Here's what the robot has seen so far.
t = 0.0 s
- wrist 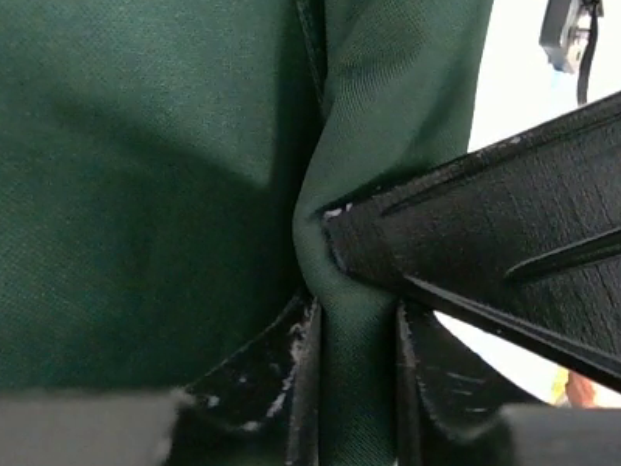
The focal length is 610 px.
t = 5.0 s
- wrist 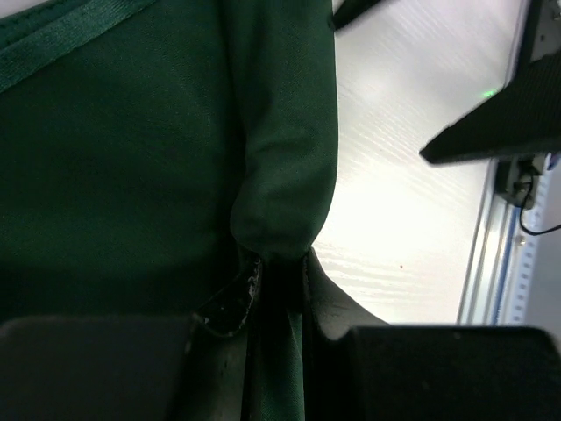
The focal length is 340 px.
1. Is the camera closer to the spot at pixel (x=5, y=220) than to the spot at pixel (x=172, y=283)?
yes
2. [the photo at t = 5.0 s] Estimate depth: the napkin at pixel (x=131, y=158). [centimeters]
Approximately 12cm.
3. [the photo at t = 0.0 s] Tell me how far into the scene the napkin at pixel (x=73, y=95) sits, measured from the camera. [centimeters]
Roughly 8cm from the viewpoint.
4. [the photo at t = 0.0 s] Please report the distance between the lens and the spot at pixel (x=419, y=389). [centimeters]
Around 8cm.
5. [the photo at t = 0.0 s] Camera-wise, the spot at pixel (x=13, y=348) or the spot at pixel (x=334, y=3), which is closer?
That would be the spot at pixel (x=13, y=348).
